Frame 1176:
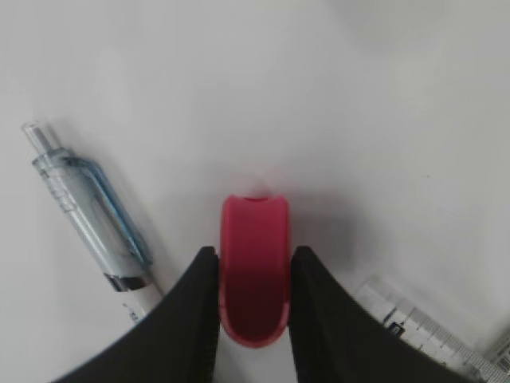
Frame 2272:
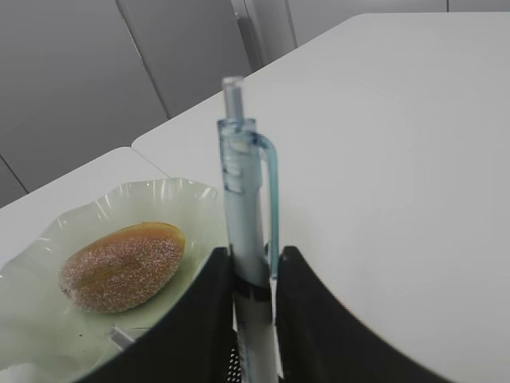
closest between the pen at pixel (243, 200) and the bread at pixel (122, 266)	the pen
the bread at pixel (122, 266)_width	2.6 inches
